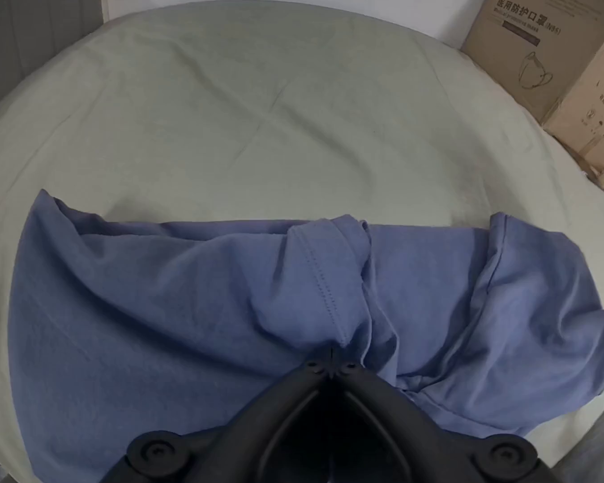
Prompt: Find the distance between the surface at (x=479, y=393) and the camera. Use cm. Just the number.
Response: 10.0

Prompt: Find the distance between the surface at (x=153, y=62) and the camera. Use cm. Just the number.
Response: 26.6

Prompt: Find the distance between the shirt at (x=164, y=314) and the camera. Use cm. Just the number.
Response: 10.2

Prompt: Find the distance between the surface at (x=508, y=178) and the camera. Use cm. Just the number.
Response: 22.9

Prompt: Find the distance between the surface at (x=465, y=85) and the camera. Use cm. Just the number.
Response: 39.2

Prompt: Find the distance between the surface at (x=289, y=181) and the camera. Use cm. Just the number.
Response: 17.3

